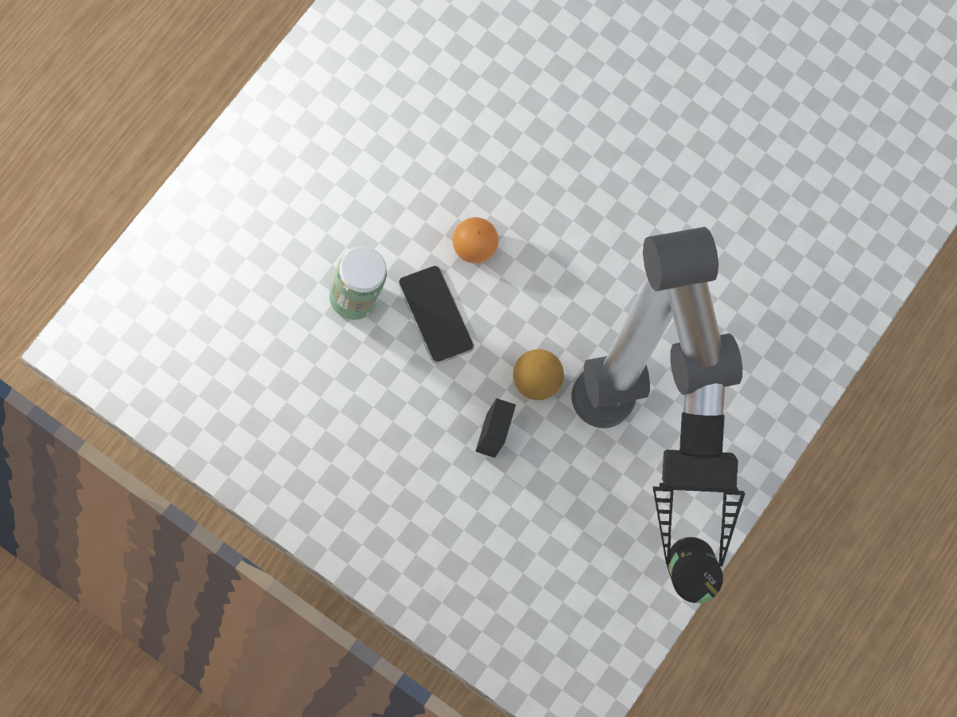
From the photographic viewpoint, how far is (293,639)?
341.2 cm

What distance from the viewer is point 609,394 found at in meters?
3.650

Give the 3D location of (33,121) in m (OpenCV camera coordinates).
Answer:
(-0.837, -0.446, 4.513)

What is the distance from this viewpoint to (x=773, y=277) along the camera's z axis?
12.784ft

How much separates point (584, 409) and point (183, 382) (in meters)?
0.623

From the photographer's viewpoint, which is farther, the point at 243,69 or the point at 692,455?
the point at 243,69

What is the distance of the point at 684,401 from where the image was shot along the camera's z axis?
11.253ft

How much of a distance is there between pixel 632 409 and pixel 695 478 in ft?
1.170

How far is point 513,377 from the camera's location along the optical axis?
3.741 m

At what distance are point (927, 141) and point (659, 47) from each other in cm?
47.8

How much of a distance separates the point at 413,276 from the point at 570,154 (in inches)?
13.49

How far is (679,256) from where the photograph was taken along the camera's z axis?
10.594 ft

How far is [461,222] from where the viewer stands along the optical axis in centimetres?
378.7

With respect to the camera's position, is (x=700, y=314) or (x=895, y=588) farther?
(x=895, y=588)

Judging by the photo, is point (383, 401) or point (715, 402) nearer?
point (715, 402)

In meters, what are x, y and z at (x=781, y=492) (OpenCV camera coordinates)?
(0.573, 0.254, 4.536)

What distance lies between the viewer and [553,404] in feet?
12.381

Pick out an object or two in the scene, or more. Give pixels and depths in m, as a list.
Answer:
- jar [695, 570]: 3.392 m
- phone [435, 314]: 3.777 m
